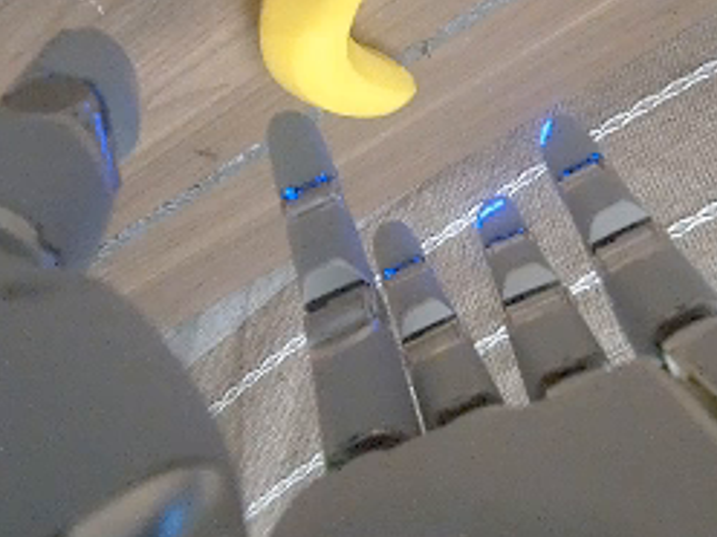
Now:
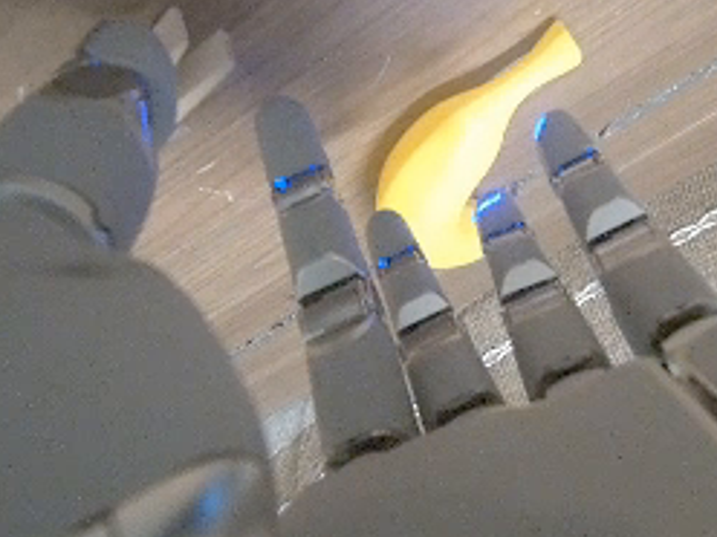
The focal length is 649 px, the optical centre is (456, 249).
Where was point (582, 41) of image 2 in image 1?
out of view
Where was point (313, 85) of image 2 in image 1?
out of view
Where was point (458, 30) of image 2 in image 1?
out of view
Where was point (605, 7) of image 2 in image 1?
out of view
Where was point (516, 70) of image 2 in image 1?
out of view
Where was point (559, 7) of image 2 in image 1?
out of view
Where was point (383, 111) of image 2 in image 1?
out of view
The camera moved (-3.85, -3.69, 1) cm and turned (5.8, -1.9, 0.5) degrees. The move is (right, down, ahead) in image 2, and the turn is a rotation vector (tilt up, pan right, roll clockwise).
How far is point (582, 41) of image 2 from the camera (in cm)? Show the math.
Match in image 1: out of view, so can't triangulate
Depth ≈ 24.9 cm
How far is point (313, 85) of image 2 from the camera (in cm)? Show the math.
Match in image 1: out of view, so can't triangulate
Depth ≈ 19.3 cm
